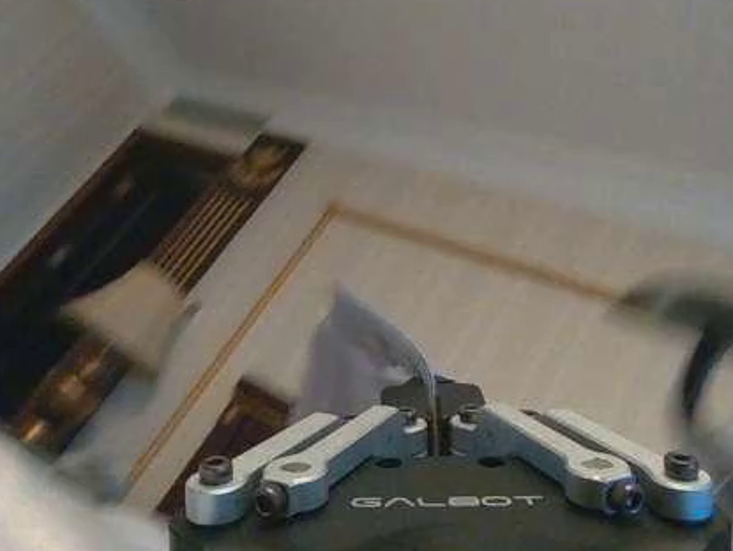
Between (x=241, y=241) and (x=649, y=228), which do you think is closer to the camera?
(x=649, y=228)

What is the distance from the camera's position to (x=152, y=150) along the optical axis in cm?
376.6

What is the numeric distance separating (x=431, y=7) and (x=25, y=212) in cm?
237.8

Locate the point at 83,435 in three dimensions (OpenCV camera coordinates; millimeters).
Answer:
(-1079, 609, 2719)

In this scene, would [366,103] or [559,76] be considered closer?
[559,76]

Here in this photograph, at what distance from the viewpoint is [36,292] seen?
11.631 ft

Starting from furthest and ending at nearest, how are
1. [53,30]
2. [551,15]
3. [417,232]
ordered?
[53,30] → [417,232] → [551,15]

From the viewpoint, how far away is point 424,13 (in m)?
2.455

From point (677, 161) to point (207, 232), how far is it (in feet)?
6.429

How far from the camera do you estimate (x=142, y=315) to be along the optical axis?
8.344 ft

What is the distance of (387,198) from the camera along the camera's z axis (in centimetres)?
287.7

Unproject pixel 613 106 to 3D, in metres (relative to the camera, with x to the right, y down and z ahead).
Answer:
(0.848, -0.579, 2.324)

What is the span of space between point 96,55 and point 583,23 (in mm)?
2599

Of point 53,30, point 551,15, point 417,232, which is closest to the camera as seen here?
point 551,15

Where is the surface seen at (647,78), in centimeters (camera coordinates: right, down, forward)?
(89.2, -62.6, 214.3)

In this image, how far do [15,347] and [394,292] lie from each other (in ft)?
6.737

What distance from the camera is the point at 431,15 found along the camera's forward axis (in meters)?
2.446

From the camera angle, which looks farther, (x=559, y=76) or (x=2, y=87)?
(x=2, y=87)

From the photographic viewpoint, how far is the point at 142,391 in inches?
107.94

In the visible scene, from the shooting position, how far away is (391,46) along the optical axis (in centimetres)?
273.0

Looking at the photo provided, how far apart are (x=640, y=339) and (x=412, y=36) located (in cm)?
137.7

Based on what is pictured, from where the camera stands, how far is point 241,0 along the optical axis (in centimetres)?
305.3

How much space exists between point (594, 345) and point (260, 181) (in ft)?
5.615
